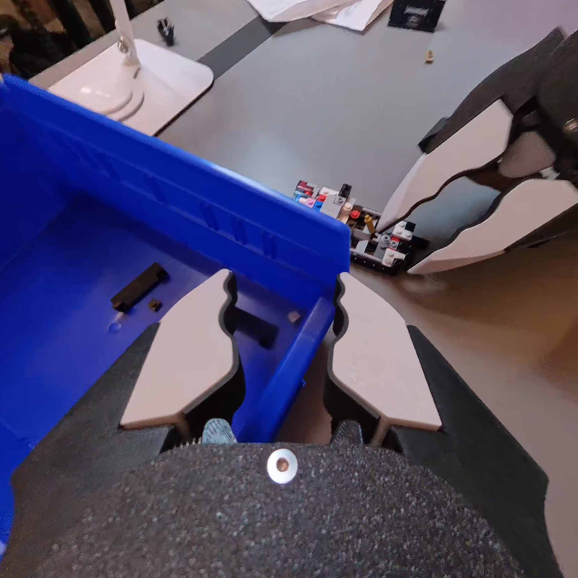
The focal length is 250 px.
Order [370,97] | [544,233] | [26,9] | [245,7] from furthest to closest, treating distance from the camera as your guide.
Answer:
1. [26,9]
2. [245,7]
3. [370,97]
4. [544,233]

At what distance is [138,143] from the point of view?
14.6cm

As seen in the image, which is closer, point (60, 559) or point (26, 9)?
point (60, 559)

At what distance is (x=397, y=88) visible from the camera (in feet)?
1.012

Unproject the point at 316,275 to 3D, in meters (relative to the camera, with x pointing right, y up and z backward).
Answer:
(0.018, 0.008, -0.159)

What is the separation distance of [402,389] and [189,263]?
0.668 feet

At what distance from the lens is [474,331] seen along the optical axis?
200 mm

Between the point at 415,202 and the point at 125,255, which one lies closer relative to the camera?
the point at 415,202

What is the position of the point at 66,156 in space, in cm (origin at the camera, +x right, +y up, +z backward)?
(-18.4, 10.9, -20.8)

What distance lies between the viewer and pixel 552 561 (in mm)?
41

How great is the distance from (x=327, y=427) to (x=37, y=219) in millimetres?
312

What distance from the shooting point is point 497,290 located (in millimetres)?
212

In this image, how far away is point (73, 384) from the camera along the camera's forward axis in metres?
0.189

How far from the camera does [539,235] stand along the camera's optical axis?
14.8 cm

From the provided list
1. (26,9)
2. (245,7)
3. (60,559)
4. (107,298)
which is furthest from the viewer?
(26,9)

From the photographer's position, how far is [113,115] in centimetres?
28.8

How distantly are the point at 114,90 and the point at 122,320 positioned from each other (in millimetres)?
283

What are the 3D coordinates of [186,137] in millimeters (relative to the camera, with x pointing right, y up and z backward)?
(-115, 170, -285)

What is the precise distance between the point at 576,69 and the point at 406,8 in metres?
0.338

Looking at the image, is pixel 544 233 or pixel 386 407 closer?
pixel 386 407

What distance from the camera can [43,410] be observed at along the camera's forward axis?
182 mm

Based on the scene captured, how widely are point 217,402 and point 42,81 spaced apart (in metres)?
0.494

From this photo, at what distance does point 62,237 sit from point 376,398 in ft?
0.989
